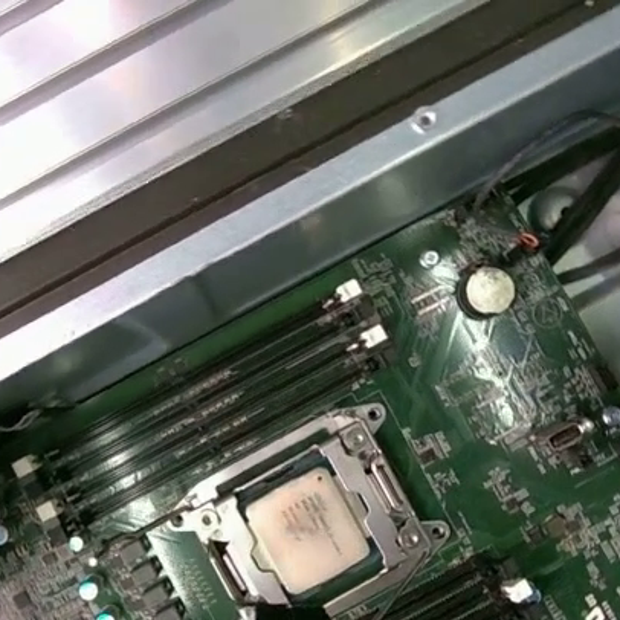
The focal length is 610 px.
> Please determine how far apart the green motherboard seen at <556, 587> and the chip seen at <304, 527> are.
0.11 m
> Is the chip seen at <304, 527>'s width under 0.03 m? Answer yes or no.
No
